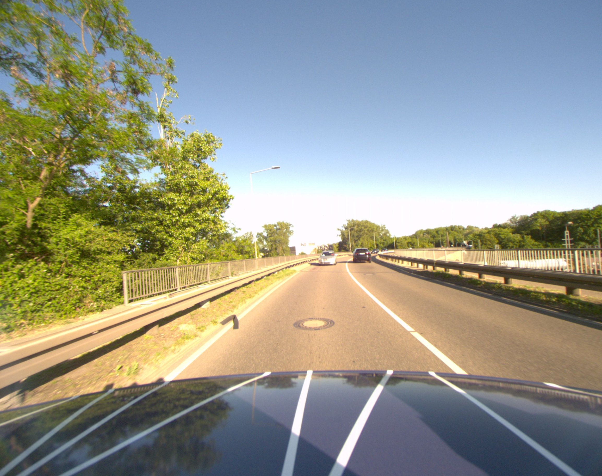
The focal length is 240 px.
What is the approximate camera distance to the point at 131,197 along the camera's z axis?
14.5 meters

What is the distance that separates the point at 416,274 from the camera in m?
13.4

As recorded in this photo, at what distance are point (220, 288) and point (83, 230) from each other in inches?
179

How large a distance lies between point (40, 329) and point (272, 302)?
556 cm

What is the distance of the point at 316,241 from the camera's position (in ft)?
158

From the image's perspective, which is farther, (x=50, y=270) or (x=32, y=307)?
(x=50, y=270)

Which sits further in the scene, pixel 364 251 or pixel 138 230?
pixel 364 251

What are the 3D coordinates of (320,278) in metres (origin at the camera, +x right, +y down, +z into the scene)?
(1.17, 2.31, 13.43)

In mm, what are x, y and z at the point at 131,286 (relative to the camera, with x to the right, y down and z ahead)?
(-6261, 1834, 8969)

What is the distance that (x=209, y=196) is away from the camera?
1119 centimetres

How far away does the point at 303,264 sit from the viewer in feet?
82.7

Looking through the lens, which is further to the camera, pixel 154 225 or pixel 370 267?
pixel 370 267

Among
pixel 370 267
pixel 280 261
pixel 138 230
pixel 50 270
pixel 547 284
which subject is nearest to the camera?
pixel 547 284

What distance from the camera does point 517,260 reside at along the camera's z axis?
1030 cm

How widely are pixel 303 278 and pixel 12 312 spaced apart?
10.8 m

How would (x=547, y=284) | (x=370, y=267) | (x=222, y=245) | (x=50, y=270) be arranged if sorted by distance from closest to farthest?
(x=547, y=284) < (x=50, y=270) < (x=370, y=267) < (x=222, y=245)

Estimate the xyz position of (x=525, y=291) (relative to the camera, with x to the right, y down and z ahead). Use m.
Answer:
(6.64, 1.58, 6.64)

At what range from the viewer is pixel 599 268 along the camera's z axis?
7.75 meters

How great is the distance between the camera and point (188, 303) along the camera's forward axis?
489 cm

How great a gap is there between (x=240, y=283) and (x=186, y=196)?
482cm

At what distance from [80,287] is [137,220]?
24.5ft

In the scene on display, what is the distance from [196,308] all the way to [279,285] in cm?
634

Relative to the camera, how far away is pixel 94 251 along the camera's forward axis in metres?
6.80
